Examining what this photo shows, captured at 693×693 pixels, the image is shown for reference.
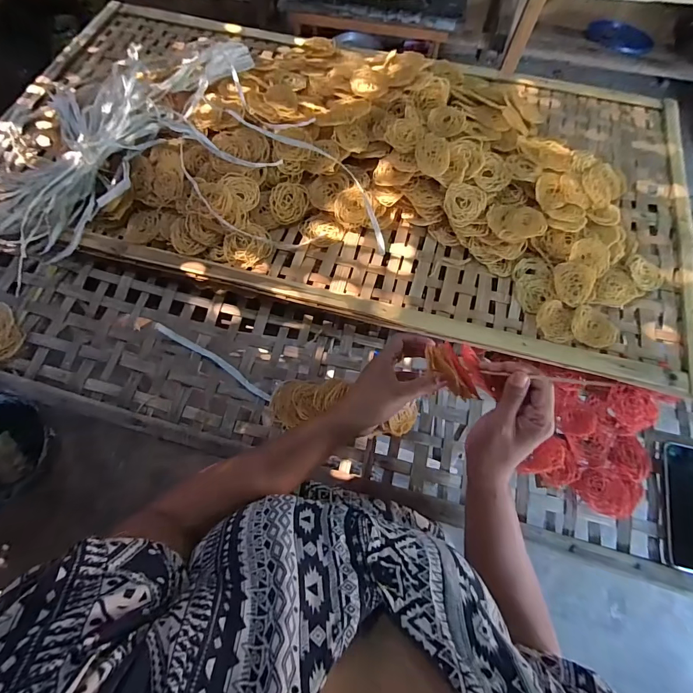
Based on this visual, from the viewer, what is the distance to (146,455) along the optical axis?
148.6cm

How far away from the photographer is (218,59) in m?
0.627

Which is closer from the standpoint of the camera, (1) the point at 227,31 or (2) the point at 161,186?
(2) the point at 161,186

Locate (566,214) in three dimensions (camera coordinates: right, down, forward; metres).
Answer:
(0.350, -0.213, 0.608)

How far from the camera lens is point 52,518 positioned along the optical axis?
1.334m

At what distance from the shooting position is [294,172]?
618 mm

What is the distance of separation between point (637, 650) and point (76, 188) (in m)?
1.897

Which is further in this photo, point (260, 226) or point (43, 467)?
point (43, 467)

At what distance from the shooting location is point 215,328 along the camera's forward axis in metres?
0.590

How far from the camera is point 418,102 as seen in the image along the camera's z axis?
25.60 inches

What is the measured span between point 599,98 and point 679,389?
24.41 inches

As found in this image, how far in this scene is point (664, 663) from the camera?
1.240 m

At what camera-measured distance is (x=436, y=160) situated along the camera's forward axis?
598 mm

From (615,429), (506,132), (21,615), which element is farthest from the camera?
(506,132)

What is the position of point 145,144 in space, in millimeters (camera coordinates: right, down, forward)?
(-334, -337, 607)

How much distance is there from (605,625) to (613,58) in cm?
232.6

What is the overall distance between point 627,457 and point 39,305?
34.83 inches

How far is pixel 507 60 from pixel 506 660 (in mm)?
2135

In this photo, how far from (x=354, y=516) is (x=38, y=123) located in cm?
87.1

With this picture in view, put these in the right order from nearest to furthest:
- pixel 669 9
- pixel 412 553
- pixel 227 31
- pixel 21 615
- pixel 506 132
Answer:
pixel 21 615 < pixel 412 553 < pixel 506 132 < pixel 227 31 < pixel 669 9

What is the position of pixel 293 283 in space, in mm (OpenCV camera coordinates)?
(-82, -98, 576)

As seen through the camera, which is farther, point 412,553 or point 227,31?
point 227,31

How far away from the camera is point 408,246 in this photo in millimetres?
617
